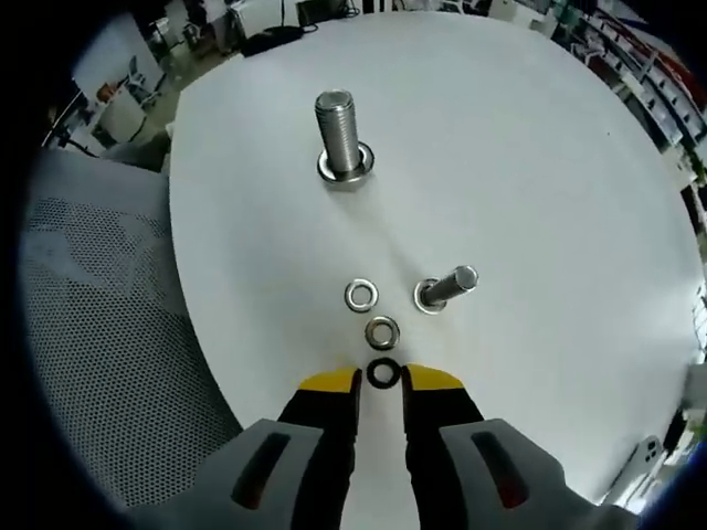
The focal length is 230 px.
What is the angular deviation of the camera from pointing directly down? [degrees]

15

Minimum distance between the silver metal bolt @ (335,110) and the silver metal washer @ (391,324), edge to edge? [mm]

86

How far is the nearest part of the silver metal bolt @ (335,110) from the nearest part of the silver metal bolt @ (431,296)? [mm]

77

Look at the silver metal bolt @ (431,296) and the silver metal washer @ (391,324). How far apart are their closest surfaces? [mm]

15

